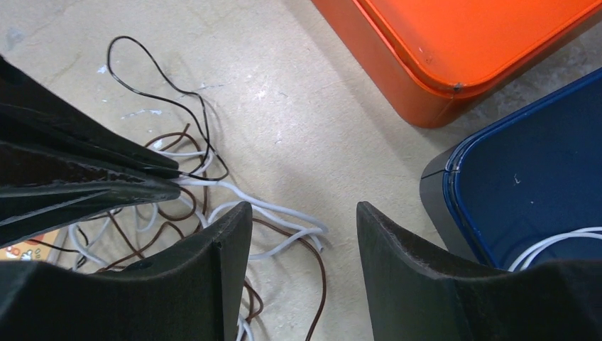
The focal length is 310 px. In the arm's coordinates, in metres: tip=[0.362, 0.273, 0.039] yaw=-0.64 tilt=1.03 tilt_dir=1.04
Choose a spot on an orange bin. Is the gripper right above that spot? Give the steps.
Orange bin: at (437, 50)
Going straight down, the gripper lands at: (313, 208)
Error right in the picture ≈ 0.072 m
Error up in the picture ≈ 0.086 m
Picture right, in the arm's axes = (cos(yaw), sin(yaw)) = (cos(-0.64), sin(-0.64)) = (0.802, -0.597)
Picture up, in the arm's axes = (-sin(yaw), cos(yaw)) = (0.597, 0.802)
Move = error right · picture right + error up · picture up = 0.072 · (0.802, -0.597) + 0.086 · (0.597, 0.802) = (0.109, 0.026) m
Target = tip + move = (0.362, 0.273) + (0.109, 0.026) = (0.471, 0.299) m
Length of the move = √(0.109² + 0.026²) = 0.112 m
Lined up (within 0.02 m)? 0.112 ≥ 0.02, so no
